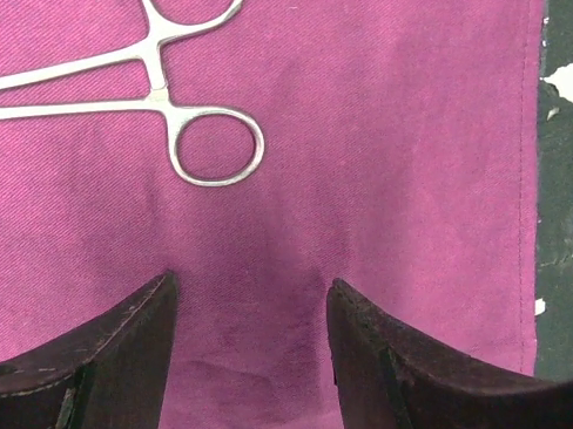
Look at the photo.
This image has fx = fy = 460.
In this image, the depth of the point at x=415, y=175 is roughly 15.7 cm.
In this image, the depth of the point at x=485, y=39 is roughly 14.9 cm.
In this image, the depth of the point at x=149, y=310 is roughly 11.1 cm.
